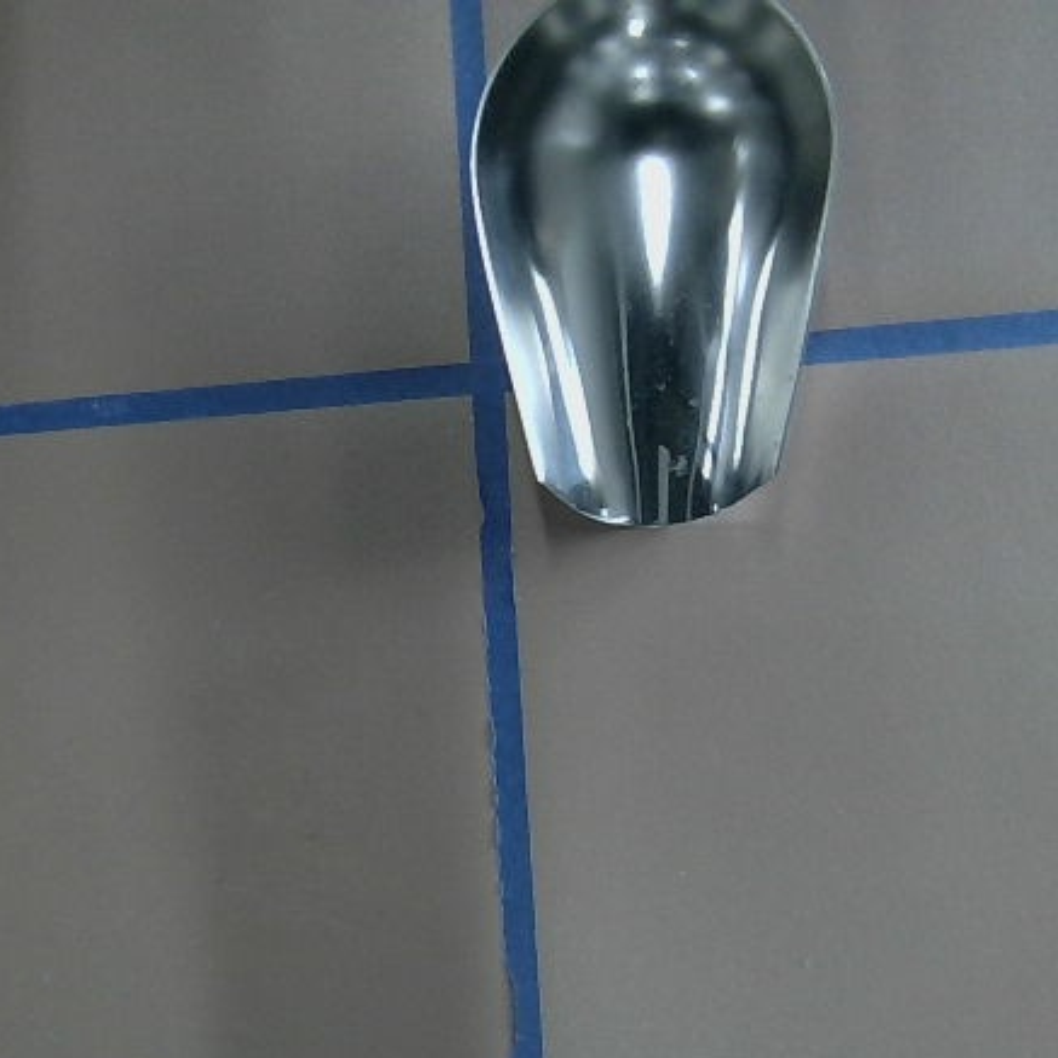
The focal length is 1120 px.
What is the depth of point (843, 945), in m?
0.33
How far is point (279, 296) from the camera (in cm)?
35.4
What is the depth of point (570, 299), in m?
0.32
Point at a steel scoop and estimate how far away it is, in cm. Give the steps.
Pixel: (654, 134)
Edge pixels: (485, 262), (817, 262)
Apparent size = 817 - 485 = 332 px
Actual size ~ 9.1 cm
Distance from the camera = focal length * actual size / apparent size = 1120 * 9.1 / 332 = 30.7 cm
